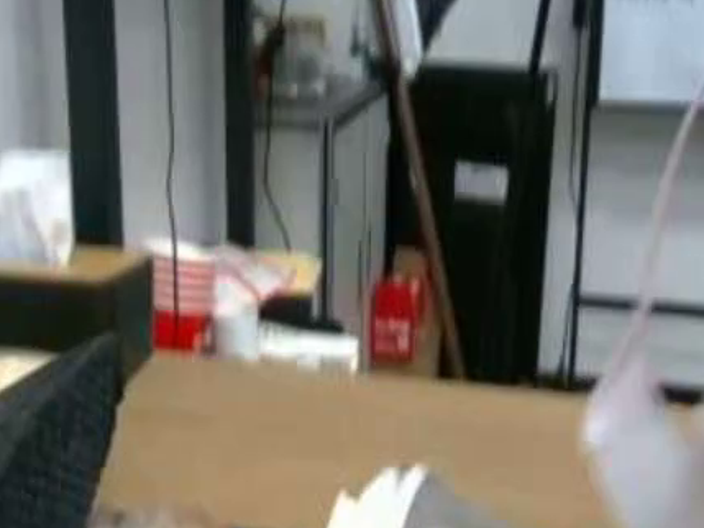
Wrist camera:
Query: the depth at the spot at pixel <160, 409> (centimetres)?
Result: It's 64.7 centimetres away.
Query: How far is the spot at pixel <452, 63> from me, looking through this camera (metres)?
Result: Estimated at 2.570 metres.
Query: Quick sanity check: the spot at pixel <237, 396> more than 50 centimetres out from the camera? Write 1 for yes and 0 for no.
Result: 1
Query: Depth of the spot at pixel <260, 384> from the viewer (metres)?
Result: Its depth is about 0.692 metres.
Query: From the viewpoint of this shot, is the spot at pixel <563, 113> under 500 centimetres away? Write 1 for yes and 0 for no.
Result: 1
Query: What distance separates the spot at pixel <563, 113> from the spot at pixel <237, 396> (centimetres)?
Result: My estimate is 208.3 centimetres.
